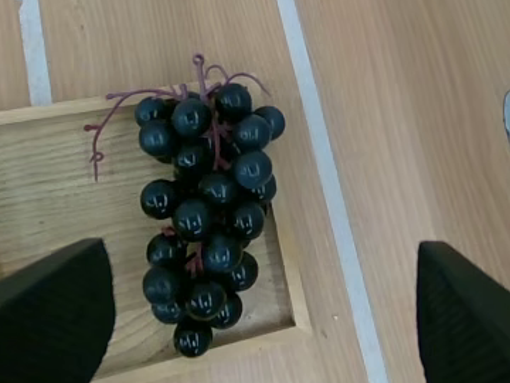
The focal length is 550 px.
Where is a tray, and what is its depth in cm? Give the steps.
Pixel: (34, 192)
Opposite edges: (100, 98), (150, 381)
Apparent span = sqrt((150 - 100)^2 + (381 - 98)^2) = 287 px
Real span ≈ 15.8 cm
Depth = focal length * real span / apparent span = 550 * 15.8 / 287 = 30.3 cm
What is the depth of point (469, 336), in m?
0.081
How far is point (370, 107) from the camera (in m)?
0.377
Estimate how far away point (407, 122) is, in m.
0.380
